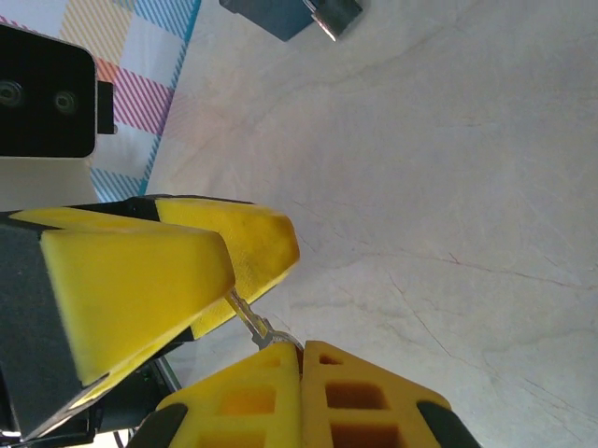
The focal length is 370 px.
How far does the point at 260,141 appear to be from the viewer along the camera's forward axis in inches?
14.88

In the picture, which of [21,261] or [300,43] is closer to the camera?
[21,261]

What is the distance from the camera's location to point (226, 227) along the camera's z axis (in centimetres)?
12.9

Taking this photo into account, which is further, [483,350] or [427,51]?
[427,51]

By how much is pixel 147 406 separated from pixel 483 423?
14.94 inches

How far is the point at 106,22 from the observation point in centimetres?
57.5

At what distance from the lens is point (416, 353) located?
215 millimetres

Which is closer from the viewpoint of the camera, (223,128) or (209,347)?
(209,347)

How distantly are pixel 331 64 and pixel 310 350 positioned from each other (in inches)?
11.24

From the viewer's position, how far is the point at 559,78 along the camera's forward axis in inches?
7.19

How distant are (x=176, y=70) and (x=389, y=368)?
0.629 m

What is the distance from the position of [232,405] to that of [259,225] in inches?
2.48

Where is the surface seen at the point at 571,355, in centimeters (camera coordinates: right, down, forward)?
(12.3, 5.8, 16.1)

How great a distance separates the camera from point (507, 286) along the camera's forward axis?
0.606ft

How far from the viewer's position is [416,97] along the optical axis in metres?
0.244

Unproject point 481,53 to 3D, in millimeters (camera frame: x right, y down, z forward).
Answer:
(111, -102, 215)

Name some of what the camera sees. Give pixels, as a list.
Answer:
- key (254, 325)

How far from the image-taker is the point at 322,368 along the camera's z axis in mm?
76
